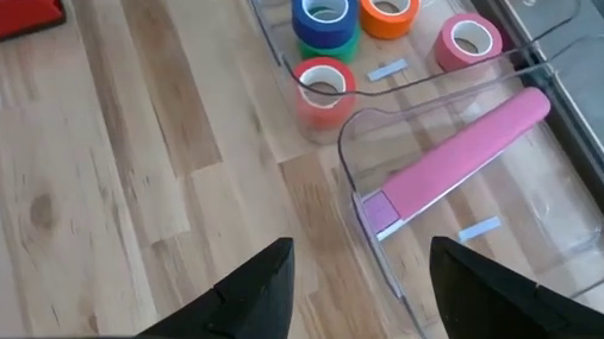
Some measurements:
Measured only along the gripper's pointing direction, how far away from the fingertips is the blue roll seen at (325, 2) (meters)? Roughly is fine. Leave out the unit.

0.30

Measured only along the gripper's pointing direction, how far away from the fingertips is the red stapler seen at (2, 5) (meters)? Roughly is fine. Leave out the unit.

0.28

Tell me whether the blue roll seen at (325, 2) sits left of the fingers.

yep

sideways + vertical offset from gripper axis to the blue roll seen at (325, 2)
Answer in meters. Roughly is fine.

0.01 to the left, 0.09 up

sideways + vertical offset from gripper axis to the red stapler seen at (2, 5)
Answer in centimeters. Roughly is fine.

30 to the left, 9 up

